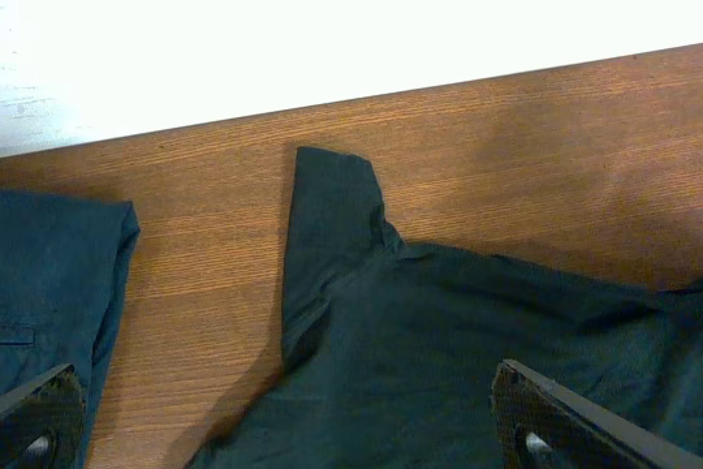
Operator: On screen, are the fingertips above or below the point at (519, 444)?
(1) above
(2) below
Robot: (1)
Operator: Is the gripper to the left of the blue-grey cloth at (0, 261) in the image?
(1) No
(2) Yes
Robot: (1)
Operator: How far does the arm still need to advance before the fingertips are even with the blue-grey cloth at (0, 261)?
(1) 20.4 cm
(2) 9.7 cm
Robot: (1)
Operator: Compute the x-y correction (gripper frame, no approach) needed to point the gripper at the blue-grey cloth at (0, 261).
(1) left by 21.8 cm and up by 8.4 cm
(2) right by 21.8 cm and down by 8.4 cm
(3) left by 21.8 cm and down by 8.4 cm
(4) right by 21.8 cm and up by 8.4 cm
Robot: (3)
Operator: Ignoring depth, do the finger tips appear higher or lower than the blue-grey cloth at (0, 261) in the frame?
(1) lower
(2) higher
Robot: (1)
